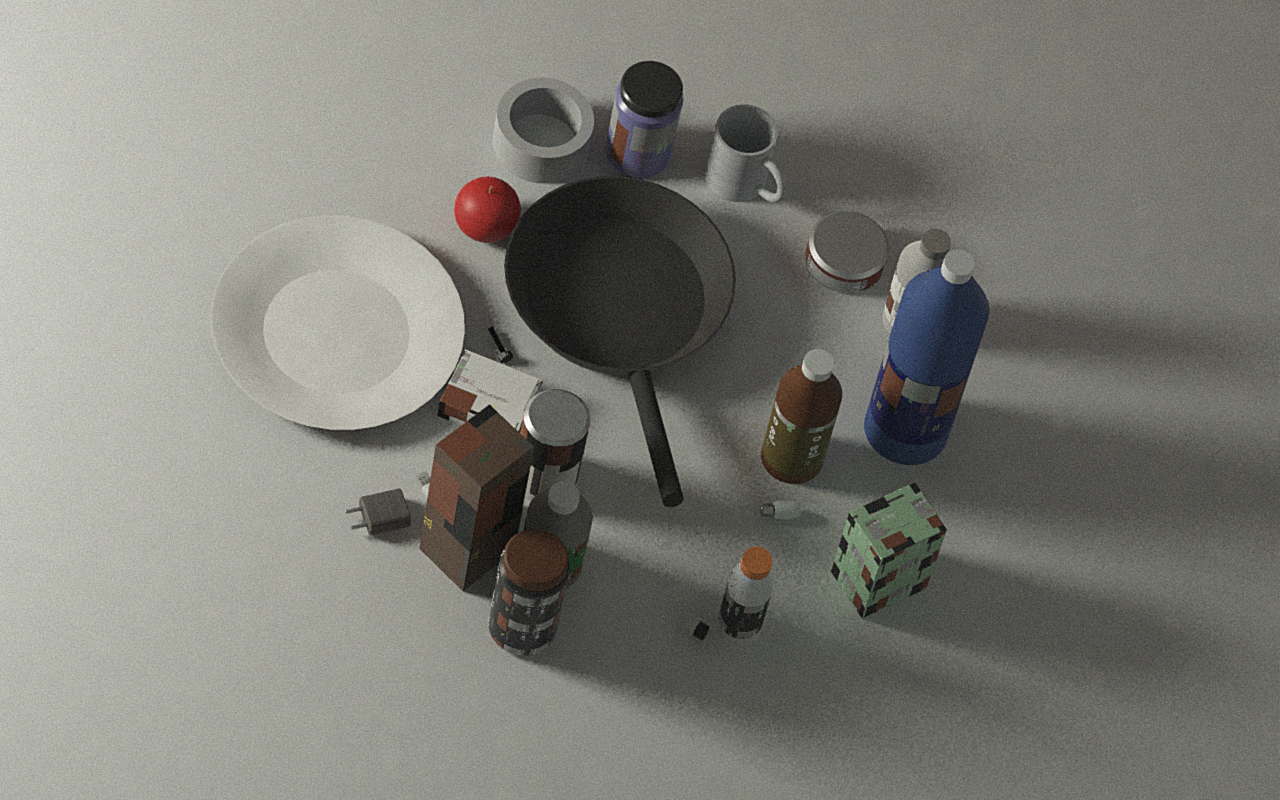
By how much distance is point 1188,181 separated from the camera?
5.053 meters

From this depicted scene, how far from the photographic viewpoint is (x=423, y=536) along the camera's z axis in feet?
15.341

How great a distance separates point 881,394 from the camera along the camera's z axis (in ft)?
15.608

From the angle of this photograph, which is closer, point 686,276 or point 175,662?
point 175,662

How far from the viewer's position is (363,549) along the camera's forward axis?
15.400 ft

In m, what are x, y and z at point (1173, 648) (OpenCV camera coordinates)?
(0.537, 0.250, 4.745)

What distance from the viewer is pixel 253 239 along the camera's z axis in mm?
4844

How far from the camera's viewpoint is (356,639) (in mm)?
4640

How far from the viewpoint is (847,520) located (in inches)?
183.26

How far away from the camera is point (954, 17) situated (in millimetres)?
5131

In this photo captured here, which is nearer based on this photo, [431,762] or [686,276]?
[431,762]

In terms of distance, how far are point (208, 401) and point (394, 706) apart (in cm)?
39.0

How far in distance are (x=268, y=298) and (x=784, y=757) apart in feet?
2.366

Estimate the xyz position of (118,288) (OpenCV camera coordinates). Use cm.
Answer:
(-53.3, -11.4, 482.1)

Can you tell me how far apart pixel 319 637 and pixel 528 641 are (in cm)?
20.6

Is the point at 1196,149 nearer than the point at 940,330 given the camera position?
No

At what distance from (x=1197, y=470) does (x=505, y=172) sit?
30.94 inches
